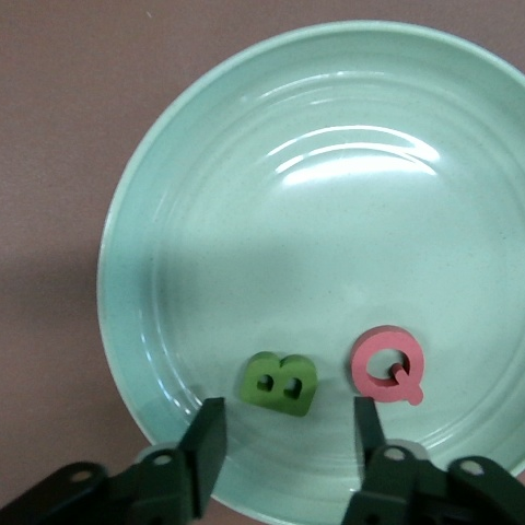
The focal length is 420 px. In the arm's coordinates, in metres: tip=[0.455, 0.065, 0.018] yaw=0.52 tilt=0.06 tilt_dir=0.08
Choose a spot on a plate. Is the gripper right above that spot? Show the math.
Plate: pixel (356, 177)
Going straight down, the gripper lands at: (288, 402)
Error right in the picture ~ 0.030 m
Error up in the picture ~ 0.092 m
Picture right, in the arm's axes = (cos(yaw), sin(yaw)) = (cos(0.52), sin(0.52)) = (0.868, 0.497)
Picture up, in the arm's axes = (-sin(yaw), cos(yaw)) = (-0.497, 0.868)
Move = error right * picture right + error up * picture up = 0.030 * (0.868, 0.497) + 0.092 * (-0.497, 0.868) = (-0.020, 0.095) m
New position = tip + move = (0.455, 0.065) + (-0.020, 0.095) = (0.435, 0.160) m
Length of the move = sqrt((-0.020)**2 + 0.095**2) = 0.097 m
Lined up (within 0.02 m)? 0.097 >= 0.02, so no
